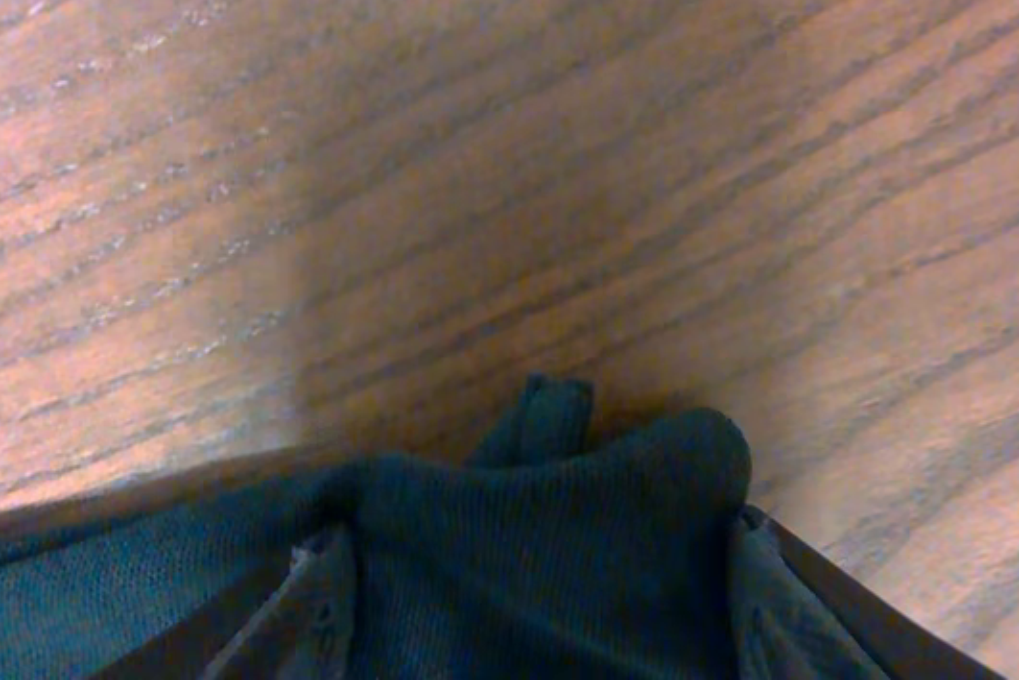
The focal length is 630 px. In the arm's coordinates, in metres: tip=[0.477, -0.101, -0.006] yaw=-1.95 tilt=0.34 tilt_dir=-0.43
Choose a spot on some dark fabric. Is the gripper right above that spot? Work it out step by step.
Dark fabric: pixel (561, 561)
Where the gripper would land: (534, 560)
Gap right in the image ≈ 0.004 m
Gap up in the image ≈ 0.001 m
Image right, in the arm's axes = (cos(yaw), sin(yaw)) = (cos(-1.95), sin(-1.95)) = (-0.370, -0.929)
Image up, in the arm's axes = (-sin(yaw), cos(yaw)) = (0.929, -0.370)
Move = gap right × image right + gap up × image up = 0.004 × (-0.370, -0.929) + 0.001 × (0.929, -0.370) = (-0.001, -0.004) m
New position = tip + move = (0.477, -0.101) + (-0.001, -0.004) = (0.476, -0.105) m
Distance to move = √((-0.001)² + (-0.004)²) = 0.004 m
Lined up (within 0.02 m)? 0.004 < 0.02, so yes
